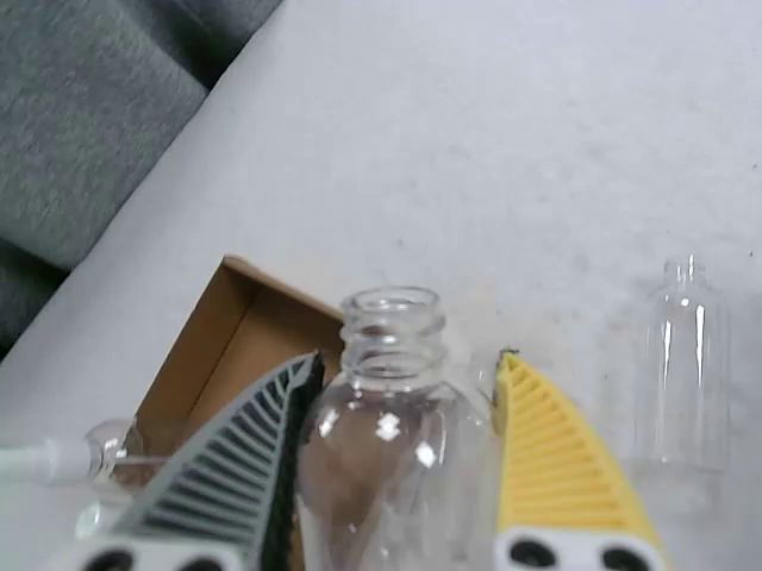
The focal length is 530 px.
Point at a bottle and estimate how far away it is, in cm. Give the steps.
Location: (681, 419)
Endpoints: (680, 467), (687, 256)
Size in pixels = √((687 − 680)² + (467 − 256)²) = 211 px
Real size ≈ 11.9 cm
Depth = focal length × real size ÷ size in pixels = 530 × 11.9 ÷ 211 = 29.9 cm
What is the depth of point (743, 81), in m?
0.337
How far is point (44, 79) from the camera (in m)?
0.322
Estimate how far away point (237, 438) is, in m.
0.099
